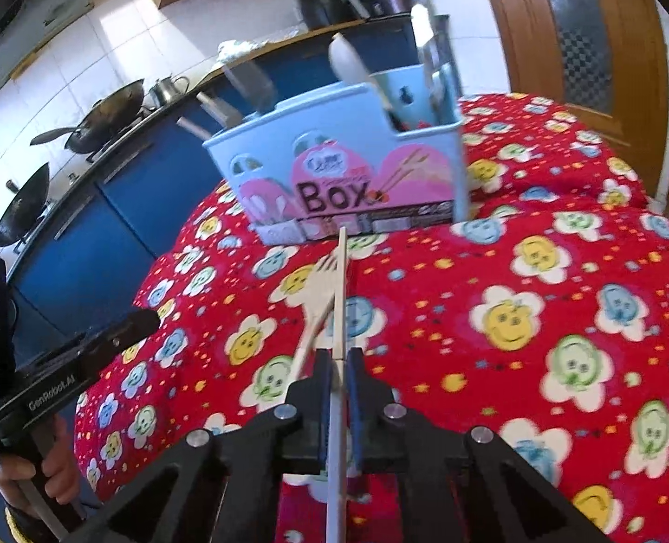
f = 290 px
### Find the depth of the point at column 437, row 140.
153 mm or so.

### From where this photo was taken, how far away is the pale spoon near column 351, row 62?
Looks like 164 mm.

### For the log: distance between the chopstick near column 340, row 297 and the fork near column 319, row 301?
23 mm or so.

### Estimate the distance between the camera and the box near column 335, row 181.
It's 188 mm away.

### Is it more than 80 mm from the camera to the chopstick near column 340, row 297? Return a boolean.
true

